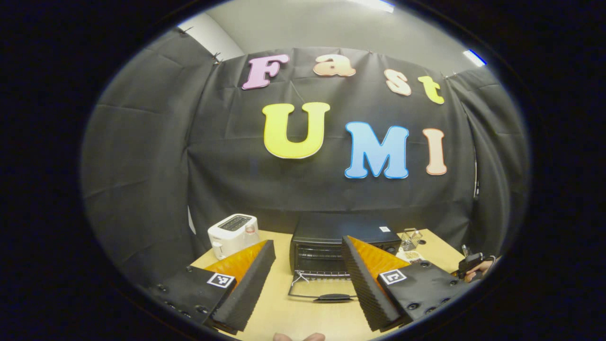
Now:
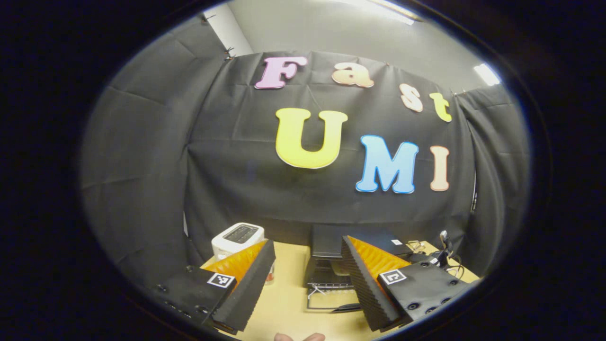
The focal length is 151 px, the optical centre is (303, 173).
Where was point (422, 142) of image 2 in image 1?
[413, 126]
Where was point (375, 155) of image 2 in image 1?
[362, 141]
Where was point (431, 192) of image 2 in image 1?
[427, 176]
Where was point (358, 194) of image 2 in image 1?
[348, 181]
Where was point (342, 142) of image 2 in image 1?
[326, 131]
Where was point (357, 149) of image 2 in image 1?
[343, 137]
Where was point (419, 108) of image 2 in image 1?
[407, 92]
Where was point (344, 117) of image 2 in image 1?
[327, 107]
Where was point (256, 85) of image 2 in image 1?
[243, 86]
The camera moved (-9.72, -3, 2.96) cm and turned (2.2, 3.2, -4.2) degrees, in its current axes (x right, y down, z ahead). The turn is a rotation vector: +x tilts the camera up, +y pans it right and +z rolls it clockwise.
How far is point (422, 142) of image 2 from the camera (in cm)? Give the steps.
In image 1: (413, 126)
Lens distortion: too large to triangulate
Estimated depth ≈ 69.1 cm
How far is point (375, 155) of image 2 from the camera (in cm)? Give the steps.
In image 1: (362, 141)
Lens distortion: too large to triangulate
Estimated depth ≈ 70.8 cm
